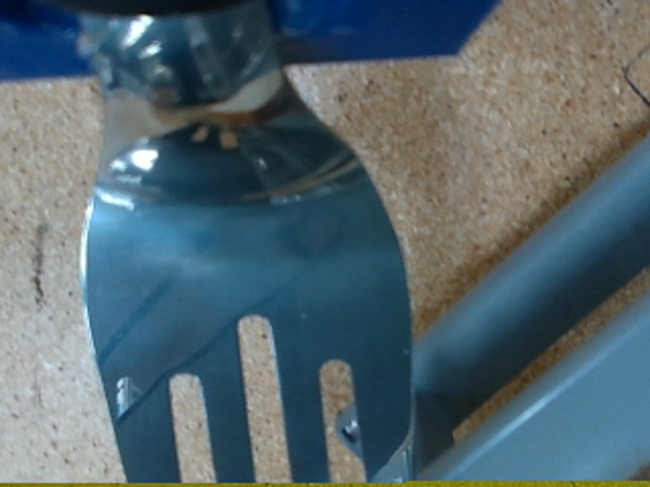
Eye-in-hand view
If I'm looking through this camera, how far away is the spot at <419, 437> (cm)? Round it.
About 13 cm.
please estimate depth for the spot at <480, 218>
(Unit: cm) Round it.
About 16 cm.
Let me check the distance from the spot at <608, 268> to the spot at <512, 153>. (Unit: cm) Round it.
About 4 cm.
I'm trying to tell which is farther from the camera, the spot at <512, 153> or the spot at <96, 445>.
The spot at <96, 445>.
